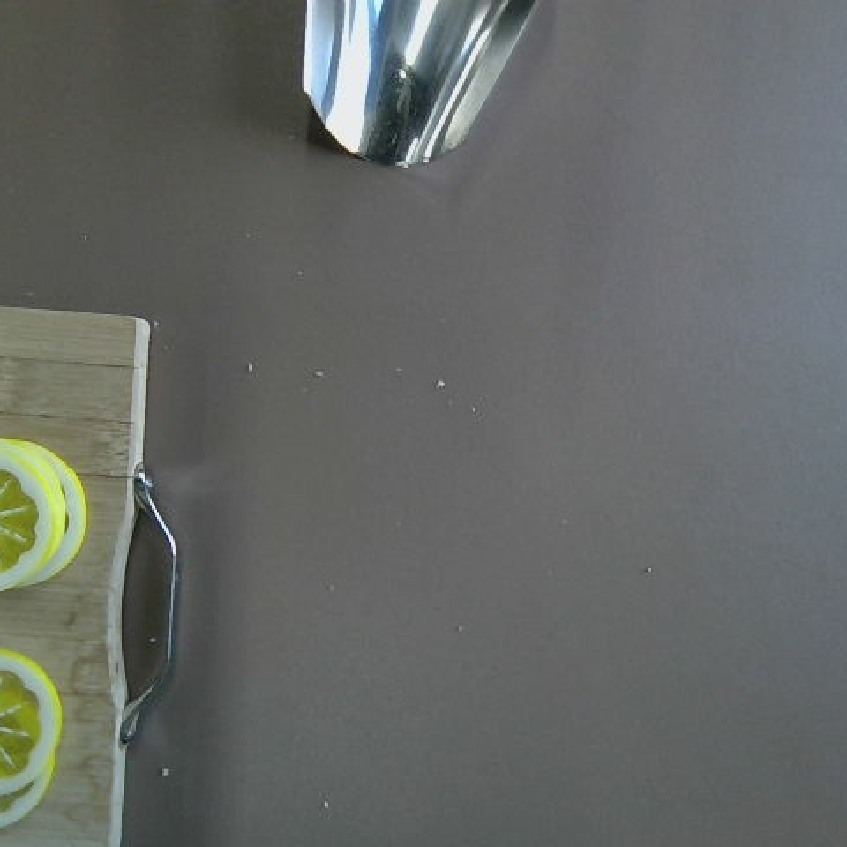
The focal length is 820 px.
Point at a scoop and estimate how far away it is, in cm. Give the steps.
Location: (406, 66)
Edge pixels: (302, 83), (494, 83)
Size in pixels = 494 − 302 = 192 px
Actual size ≈ 7.6 cm
Depth = focal length × actual size ÷ size in pixels = 820 × 7.6 ÷ 192 = 32.5 cm
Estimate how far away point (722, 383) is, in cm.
35.0
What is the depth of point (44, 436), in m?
0.321
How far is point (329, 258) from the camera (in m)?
0.341
